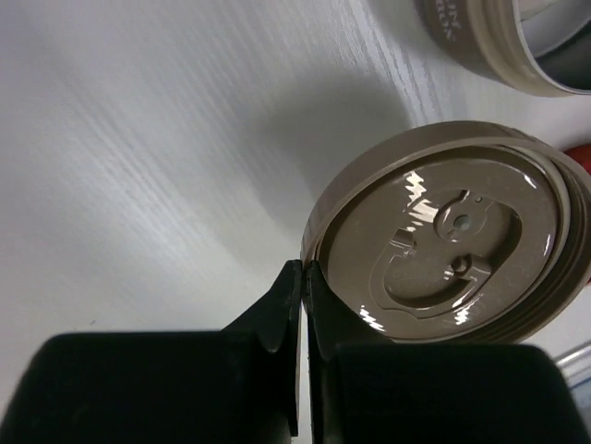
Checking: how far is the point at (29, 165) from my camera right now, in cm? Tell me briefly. It's about 16 cm away.
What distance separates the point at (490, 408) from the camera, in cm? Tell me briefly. Around 3 cm.
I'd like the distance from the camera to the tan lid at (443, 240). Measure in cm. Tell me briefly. 15 cm from the camera.
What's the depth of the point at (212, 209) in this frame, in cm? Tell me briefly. Estimated at 19 cm.
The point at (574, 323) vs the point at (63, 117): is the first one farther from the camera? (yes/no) yes
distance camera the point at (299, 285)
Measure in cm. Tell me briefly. Approximately 11 cm.
